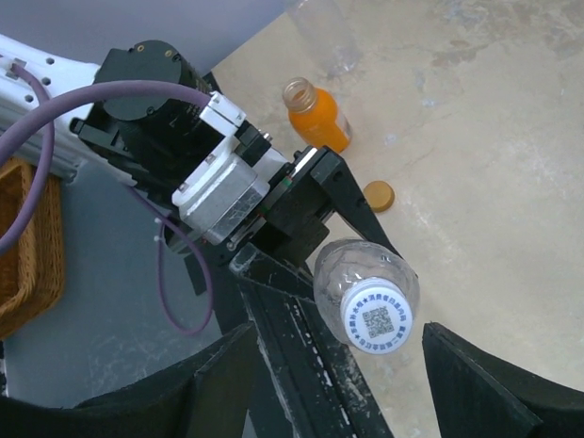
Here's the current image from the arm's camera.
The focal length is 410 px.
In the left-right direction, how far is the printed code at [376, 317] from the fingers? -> From here, 1.5 cm right.
